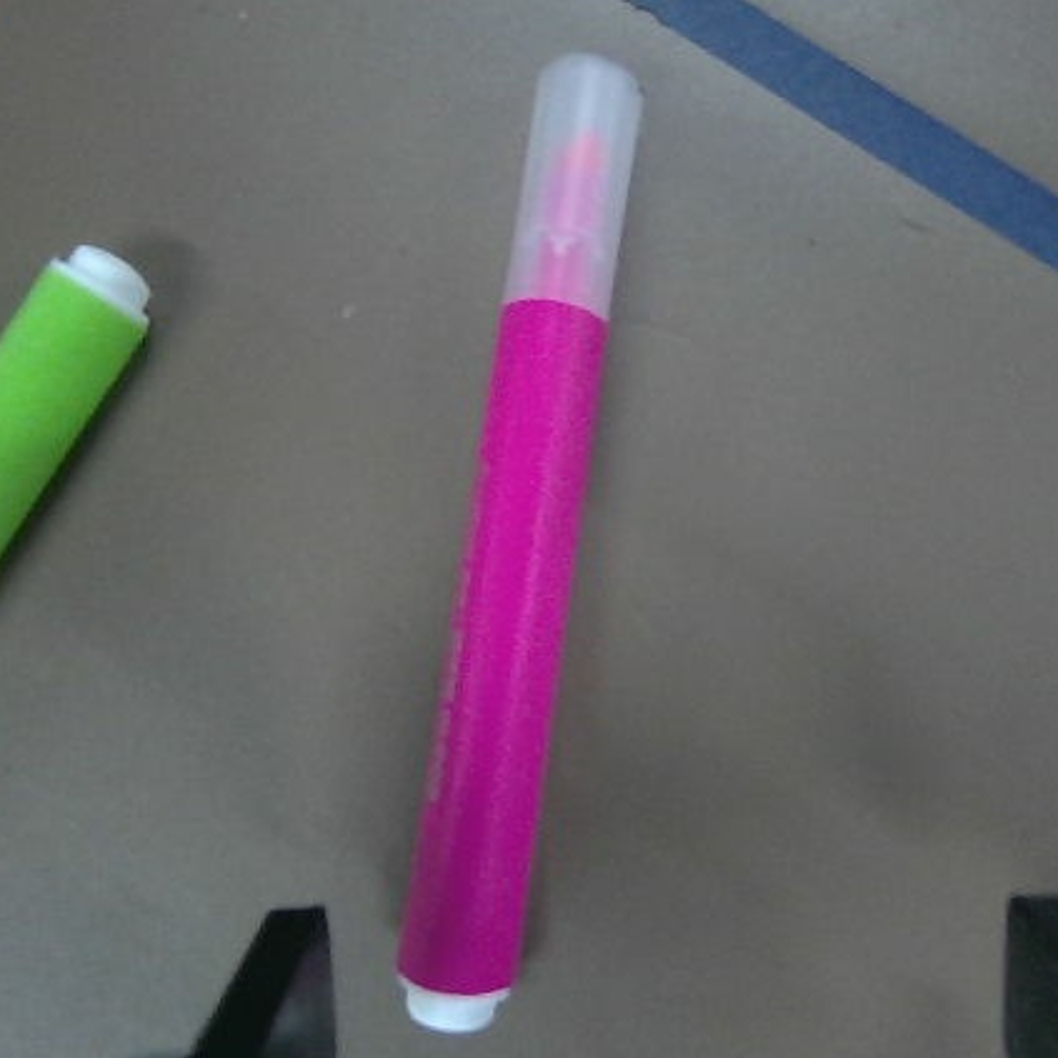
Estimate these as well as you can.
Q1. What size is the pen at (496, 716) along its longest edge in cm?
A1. 13.4

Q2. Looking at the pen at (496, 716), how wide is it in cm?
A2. 1.4

